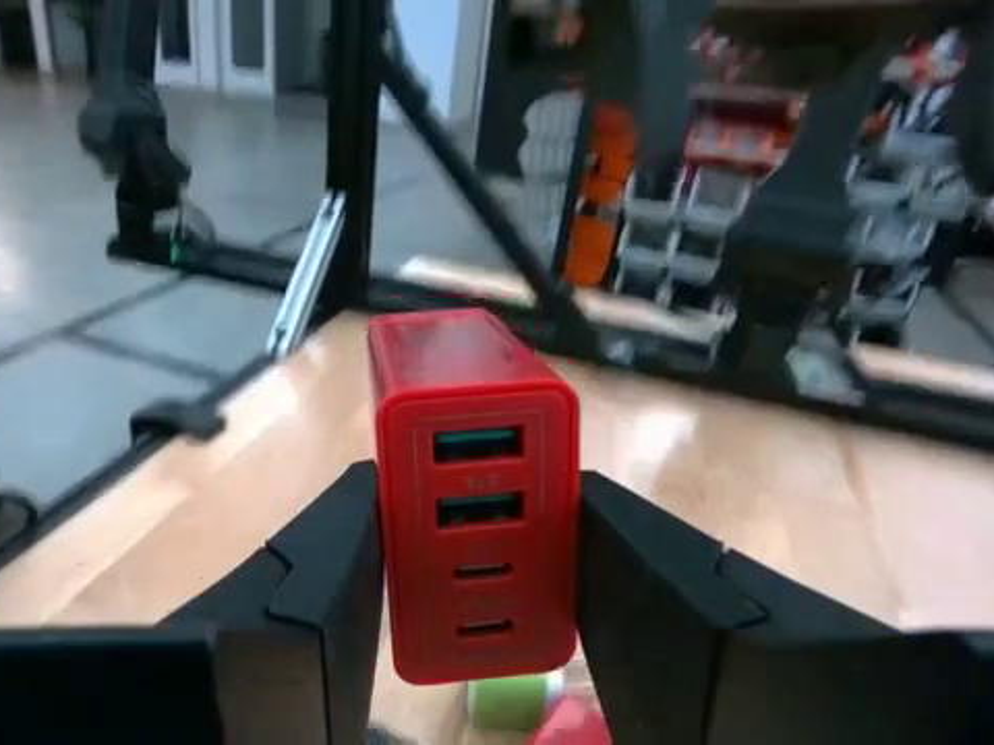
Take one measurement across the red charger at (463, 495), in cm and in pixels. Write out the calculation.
Real size ≈ 2.7 cm
Opposite edges: (380, 501), (579, 488)
Apparent size = √((579 − 380)² + (501 − 488)²) = 199 px
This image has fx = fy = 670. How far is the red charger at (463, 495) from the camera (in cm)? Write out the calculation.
Distance = focal length × real size ÷ apparent size = 670 × 2.7 ÷ 199 = 9.1 cm
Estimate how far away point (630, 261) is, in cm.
226.1
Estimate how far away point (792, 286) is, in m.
0.50
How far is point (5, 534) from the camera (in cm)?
33.9
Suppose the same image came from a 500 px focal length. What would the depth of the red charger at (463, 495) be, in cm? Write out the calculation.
Distance = focal length × real size ÷ apparent size = 500 × 2.7 ÷ 199 = 6.8 cm
